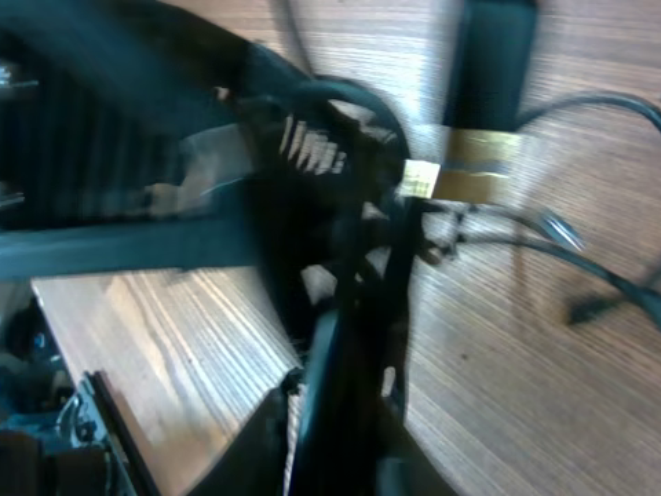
Depth reading at the spot at pixel (620, 232)? [meters] Answer: 0.241 m
Can you tell me whether the spot at pixel (164, 99) or the spot at pixel (128, 401) is closer to the camera? Answer: The spot at pixel (164, 99)
From where the camera is, is the spot at pixel (557, 97) the more distant one compared to the spot at pixel (243, 69)? Reply YES or NO. Answer: YES
Which is nearer to the camera, would you say: the spot at pixel (46, 93) or the spot at pixel (237, 76)? Answer: The spot at pixel (46, 93)
The spot at pixel (243, 69) and the spot at pixel (557, 97): distance? [meters] Answer: 0.203 m
